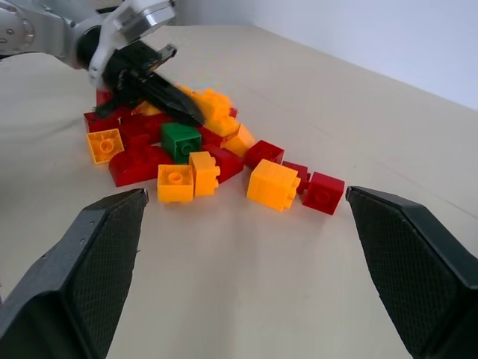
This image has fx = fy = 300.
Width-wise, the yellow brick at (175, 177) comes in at 1.2 inches.
